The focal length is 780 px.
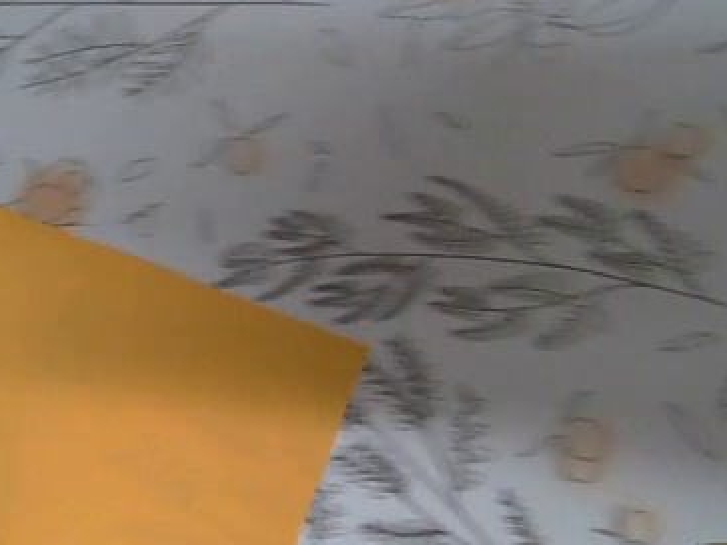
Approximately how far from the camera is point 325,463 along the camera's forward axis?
172 mm

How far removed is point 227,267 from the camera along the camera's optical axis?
0.180 meters

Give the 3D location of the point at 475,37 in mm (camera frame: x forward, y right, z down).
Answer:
(185, 26, -54)

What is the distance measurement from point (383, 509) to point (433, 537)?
12 millimetres

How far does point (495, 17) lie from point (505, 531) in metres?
0.116

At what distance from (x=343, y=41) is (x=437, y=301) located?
0.066 metres

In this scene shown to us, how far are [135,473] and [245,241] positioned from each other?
0.059 meters

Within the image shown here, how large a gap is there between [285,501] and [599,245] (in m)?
0.089

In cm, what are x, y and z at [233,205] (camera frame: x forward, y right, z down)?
(18.3, -3.1, -1.6)

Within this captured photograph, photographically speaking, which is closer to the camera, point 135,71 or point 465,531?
point 465,531

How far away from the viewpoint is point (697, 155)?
0.178m

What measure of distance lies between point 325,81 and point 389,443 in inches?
3.35

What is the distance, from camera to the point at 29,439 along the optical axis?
17.6cm

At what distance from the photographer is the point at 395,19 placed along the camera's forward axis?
0.187m

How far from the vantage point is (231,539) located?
0.560ft

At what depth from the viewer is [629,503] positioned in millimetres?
168

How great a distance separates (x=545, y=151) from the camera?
0.180 metres

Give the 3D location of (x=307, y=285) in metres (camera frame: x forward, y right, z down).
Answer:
(0.179, -0.013, 0.003)

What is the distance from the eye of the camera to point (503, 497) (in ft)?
0.555
